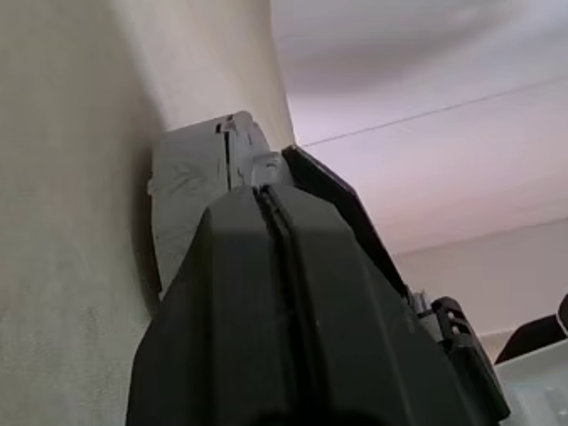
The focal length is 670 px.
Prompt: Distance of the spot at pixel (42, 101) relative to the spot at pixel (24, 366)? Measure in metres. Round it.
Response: ~0.06 metres

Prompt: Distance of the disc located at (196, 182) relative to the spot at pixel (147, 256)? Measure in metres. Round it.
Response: ~0.03 metres

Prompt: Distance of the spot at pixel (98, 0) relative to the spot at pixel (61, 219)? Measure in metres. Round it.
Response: ~0.09 metres

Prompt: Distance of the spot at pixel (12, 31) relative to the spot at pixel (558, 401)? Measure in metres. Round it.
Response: ~0.20 metres

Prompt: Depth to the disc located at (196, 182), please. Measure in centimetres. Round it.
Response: Its depth is about 18 centimetres.

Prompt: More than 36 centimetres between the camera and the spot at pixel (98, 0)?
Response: nope

